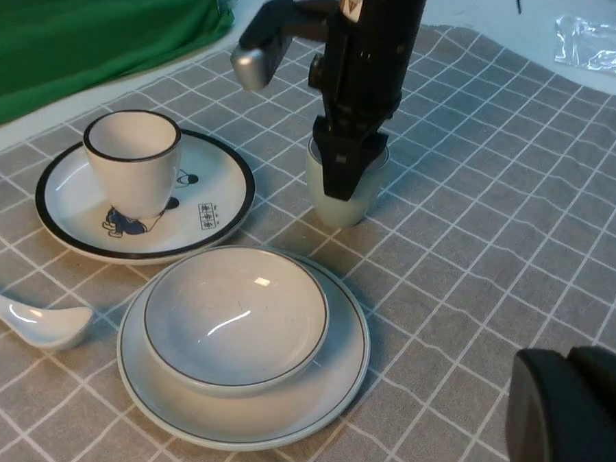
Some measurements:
From the look of it, the surface at (129, 184) is 511 mm from the camera.
In the comparison between the surface at (445, 54) and the surface at (486, 395), the closer to the camera is the surface at (486, 395).
Looking through the camera, the surface at (282, 429) is about 407 mm away.
The distance from the camera to the surface at (379, 178) comes out to 537 mm.
The depth of the surface at (590, 338) is 504 mm.
From the look of it, the surface at (44, 263) is 516 mm from the camera.
